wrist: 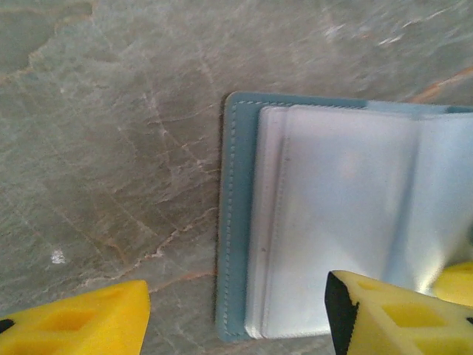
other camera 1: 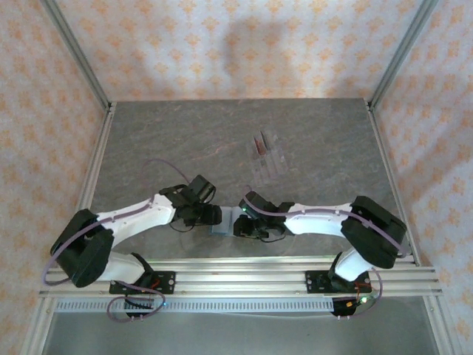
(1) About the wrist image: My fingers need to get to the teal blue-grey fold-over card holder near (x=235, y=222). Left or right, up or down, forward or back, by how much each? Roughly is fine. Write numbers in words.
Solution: left by zero centimetres / up by zero centimetres / forward by three centimetres
